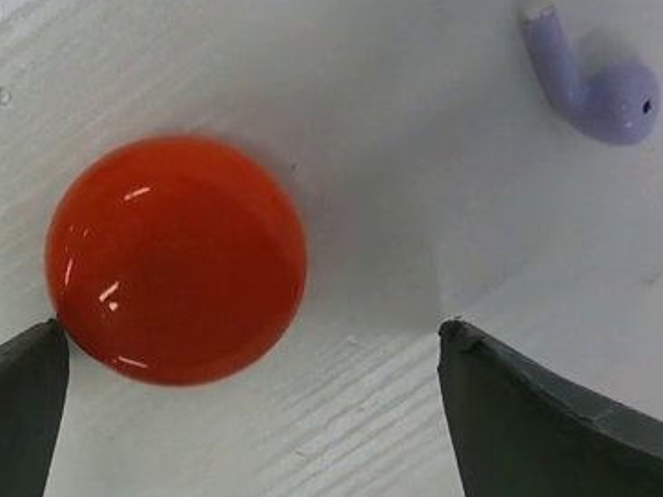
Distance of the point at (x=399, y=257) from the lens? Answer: 15.2 centimetres
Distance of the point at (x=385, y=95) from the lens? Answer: 14.0 centimetres
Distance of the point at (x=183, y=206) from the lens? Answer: 12.1 centimetres
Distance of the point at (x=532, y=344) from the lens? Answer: 16.4 centimetres
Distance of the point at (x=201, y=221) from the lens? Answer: 12.2 centimetres
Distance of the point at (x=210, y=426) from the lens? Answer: 15.9 centimetres
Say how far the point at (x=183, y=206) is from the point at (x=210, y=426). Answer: 6.1 centimetres
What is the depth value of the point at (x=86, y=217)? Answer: 12.1 centimetres
